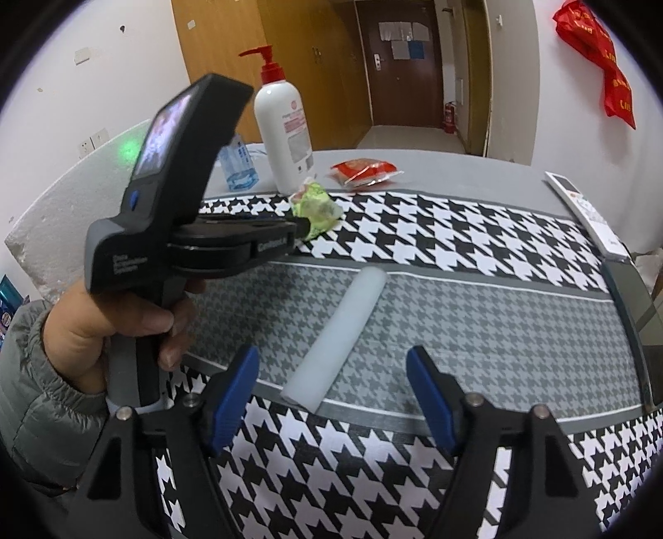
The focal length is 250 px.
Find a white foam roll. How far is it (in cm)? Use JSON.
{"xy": [314, 377], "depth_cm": 13.7}
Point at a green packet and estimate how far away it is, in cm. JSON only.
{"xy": [311, 202], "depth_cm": 22.9}
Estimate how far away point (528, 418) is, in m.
0.053
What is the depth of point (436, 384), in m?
0.080
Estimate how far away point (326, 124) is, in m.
1.707
